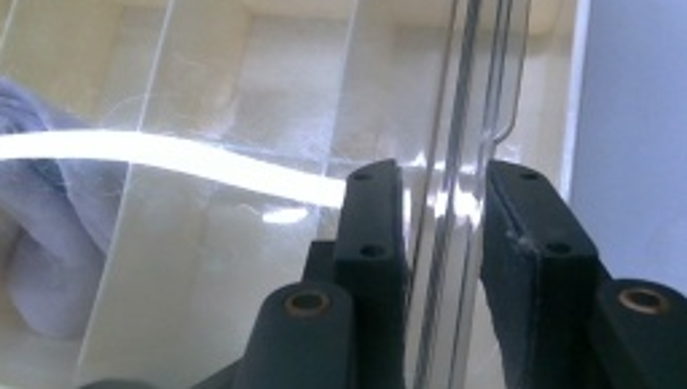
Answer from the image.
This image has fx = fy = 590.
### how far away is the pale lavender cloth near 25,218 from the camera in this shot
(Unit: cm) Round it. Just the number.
17

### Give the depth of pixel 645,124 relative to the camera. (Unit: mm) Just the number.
180

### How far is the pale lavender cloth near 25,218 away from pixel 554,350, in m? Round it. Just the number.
0.15

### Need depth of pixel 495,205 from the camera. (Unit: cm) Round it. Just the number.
9

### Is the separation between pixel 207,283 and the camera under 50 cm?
Yep.

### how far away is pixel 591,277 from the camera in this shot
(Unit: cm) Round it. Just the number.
7

